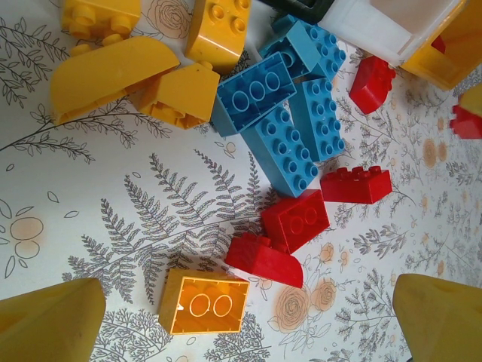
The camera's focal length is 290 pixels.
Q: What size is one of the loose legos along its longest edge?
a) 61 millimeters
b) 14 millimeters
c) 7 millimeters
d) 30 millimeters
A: a
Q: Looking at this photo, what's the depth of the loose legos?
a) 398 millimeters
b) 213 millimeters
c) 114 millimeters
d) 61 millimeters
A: b
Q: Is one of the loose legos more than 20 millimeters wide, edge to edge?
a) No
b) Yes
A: b
